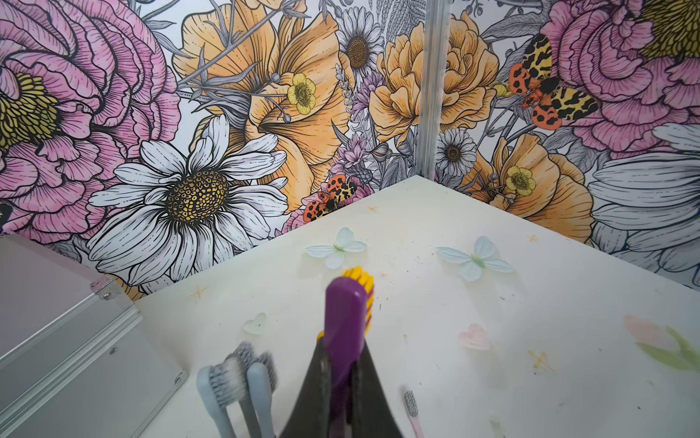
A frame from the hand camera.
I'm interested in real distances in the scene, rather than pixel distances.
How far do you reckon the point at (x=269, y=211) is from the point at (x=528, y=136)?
545 millimeters.
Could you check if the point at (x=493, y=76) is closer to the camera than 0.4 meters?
No.
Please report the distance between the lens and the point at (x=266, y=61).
409 millimeters.
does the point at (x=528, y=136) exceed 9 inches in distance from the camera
Yes.
